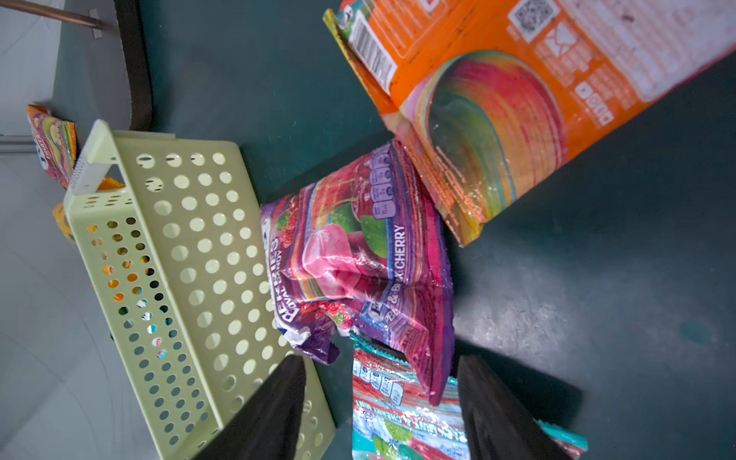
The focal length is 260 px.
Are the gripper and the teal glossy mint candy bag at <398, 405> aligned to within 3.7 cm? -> no
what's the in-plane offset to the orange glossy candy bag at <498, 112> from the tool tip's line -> It needs 4.8 cm to the right and 7.9 cm up.
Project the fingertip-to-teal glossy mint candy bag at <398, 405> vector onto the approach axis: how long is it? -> About 3.6 cm, forward only.
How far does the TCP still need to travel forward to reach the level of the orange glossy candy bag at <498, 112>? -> 5.0 cm more.
